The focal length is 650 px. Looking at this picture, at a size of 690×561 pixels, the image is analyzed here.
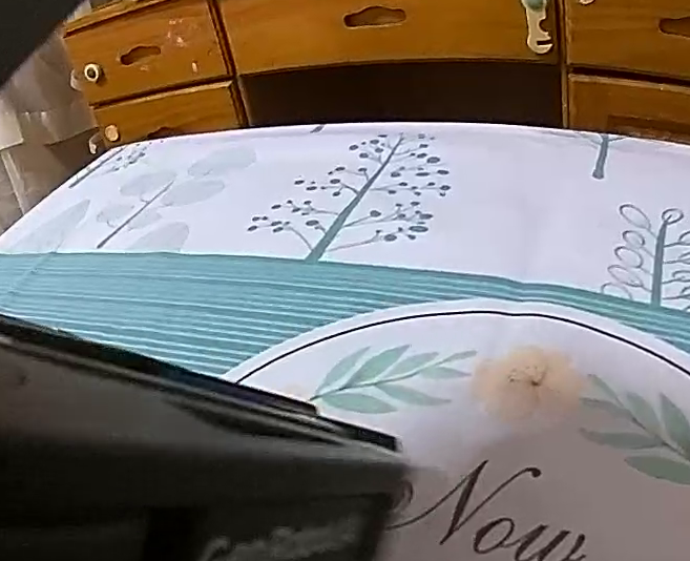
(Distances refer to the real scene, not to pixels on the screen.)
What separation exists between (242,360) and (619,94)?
737 millimetres

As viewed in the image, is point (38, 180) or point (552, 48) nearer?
point (552, 48)

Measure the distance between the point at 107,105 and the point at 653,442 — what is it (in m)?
1.160

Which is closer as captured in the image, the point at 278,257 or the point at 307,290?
the point at 307,290

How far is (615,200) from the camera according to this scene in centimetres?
25.5

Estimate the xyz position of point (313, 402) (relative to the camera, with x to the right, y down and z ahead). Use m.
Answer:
(-0.009, 0.036, 0.186)

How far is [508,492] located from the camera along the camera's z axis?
5.72 inches

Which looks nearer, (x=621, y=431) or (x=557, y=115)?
(x=621, y=431)

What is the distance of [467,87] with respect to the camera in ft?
2.894

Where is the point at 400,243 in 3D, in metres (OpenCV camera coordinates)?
(0.021, -0.015, 0.251)

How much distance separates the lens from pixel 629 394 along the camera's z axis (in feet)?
0.540

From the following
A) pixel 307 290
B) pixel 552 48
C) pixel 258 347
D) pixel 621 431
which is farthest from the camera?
pixel 552 48

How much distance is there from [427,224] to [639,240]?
8.3 centimetres

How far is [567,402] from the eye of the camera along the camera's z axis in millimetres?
166

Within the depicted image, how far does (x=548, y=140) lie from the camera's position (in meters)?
0.315

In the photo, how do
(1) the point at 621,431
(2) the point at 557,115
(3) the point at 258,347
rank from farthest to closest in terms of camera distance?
(2) the point at 557,115 → (3) the point at 258,347 → (1) the point at 621,431

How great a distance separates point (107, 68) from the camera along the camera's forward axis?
1069 millimetres

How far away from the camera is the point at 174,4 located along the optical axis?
0.954m

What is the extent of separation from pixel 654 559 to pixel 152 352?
178mm

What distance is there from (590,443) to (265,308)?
0.125 m

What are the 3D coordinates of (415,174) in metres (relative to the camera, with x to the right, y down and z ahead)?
(0.032, -0.051, 0.304)

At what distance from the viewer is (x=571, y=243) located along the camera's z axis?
0.232 metres
